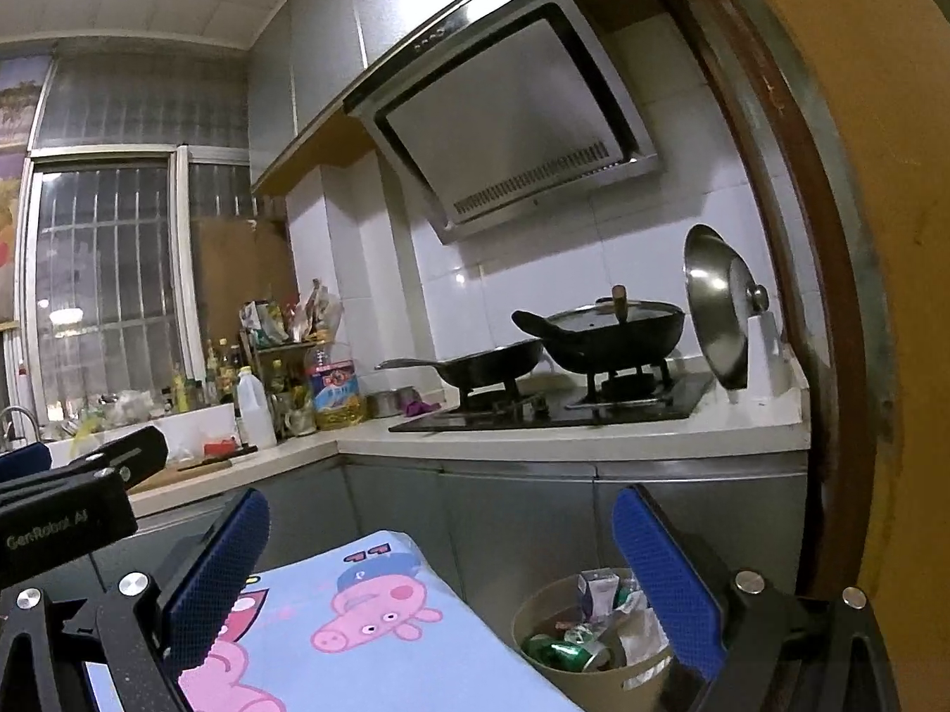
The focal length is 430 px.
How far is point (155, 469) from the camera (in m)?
0.146
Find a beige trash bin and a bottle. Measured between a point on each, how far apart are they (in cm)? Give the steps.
Beige trash bin: at (621, 708), depth ≈ 34.4 cm
Bottle: at (328, 362), depth ≈ 145.1 cm
Difference across the image ≈ 71.3 cm
Depth difference = 145.1 - 34.4 = 110.7 cm
Total distance = sqrt(difference across the image^2 + depth difference^2) = sqrt(71.3^2 + 110.7^2) = 131.7 cm
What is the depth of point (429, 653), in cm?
39.9
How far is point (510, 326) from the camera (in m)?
1.389
